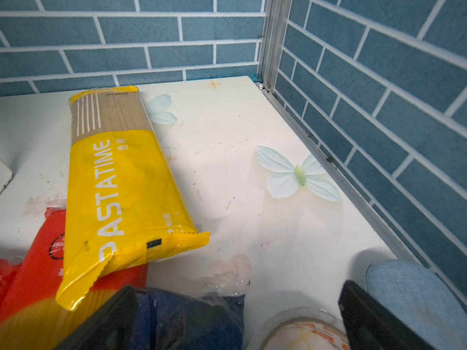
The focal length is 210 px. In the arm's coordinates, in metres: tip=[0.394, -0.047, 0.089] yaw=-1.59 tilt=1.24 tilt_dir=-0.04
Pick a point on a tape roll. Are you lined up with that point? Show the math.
Tape roll: pixel (302, 332)
Where the gripper would land if it went straight down: (227, 315)
Gap right in the picture ≈ 0.054 m
Gap up in the picture ≈ -0.004 m
Picture right, in the arm's axes = (cos(yaw), sin(yaw)) = (cos(-1.59), sin(-1.59)) = (-0.019, -1.000)
Picture up, in the arm's axes = (-sin(yaw), cos(yaw)) = (1.000, -0.019)
Move = gap right · picture right + gap up · picture up = 0.054 · (-0.019, -1.000) + (-0.004) · (1.000, -0.019) = (-0.005, -0.054) m
Goal = tip + move = (0.394, -0.047) + (-0.005, -0.054) = (0.389, -0.101) m
Length of the move = √((-0.005)² + (-0.054)²) = 0.054 m
Lined up (within 0.02 m)? 0.054 ≥ 0.02, so no
